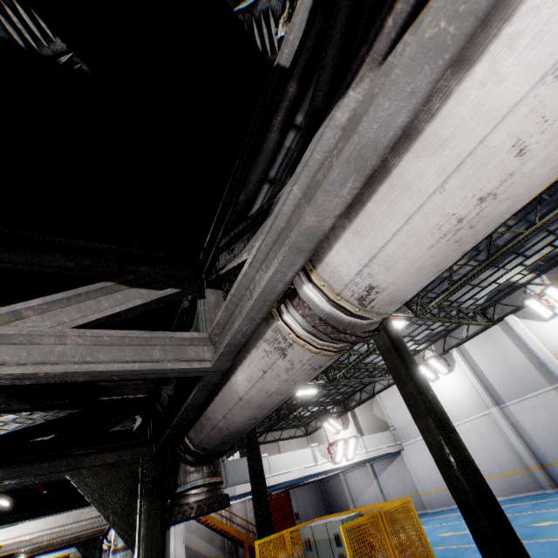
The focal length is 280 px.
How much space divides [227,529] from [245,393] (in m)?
26.7

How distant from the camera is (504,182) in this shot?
26.9 inches

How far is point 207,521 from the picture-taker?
22250 mm

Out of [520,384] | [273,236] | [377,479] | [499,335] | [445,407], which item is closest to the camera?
[273,236]

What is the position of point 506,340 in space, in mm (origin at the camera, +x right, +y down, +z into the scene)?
(13586, 3663, 16625)

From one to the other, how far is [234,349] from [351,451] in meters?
21.3

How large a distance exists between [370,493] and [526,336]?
708 inches

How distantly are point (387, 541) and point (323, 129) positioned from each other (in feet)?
23.8

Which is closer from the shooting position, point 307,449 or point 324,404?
point 307,449

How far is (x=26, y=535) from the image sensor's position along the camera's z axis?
453cm

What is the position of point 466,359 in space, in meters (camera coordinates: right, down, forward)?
(12.36, 5.31, 18.36)

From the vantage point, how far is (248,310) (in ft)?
3.66

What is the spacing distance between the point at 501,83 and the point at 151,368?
59.6 inches

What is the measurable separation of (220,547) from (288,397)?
29.5 m

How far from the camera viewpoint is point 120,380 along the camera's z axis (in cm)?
298

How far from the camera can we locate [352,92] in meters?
0.74

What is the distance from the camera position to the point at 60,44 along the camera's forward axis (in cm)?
99

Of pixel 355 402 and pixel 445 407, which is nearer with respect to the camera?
pixel 445 407

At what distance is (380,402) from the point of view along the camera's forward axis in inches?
930

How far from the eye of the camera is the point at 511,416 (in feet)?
52.5

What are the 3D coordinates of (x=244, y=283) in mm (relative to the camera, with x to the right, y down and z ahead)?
(-151, 21, 1227)

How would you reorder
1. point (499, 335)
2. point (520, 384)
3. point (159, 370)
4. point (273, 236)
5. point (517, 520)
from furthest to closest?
point (499, 335) → point (520, 384) → point (517, 520) → point (159, 370) → point (273, 236)
